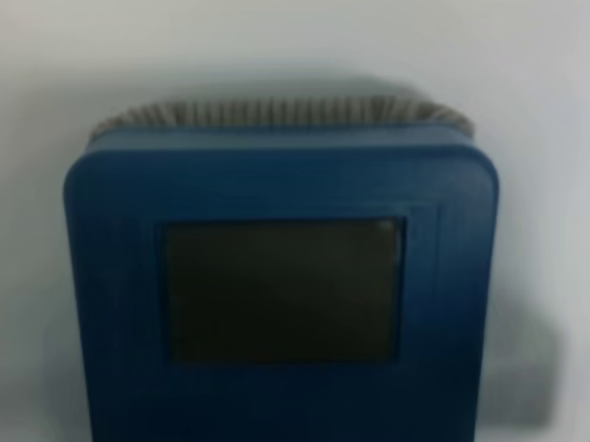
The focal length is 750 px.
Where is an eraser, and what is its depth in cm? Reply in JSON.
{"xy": [281, 377], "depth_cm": 10.8}
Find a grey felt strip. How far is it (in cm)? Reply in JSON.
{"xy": [275, 112], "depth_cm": 11.8}
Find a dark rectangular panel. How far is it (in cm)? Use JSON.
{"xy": [281, 290], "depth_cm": 10.3}
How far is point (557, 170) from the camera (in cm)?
11.5
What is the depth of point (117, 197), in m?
0.10
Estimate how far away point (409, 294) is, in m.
0.10
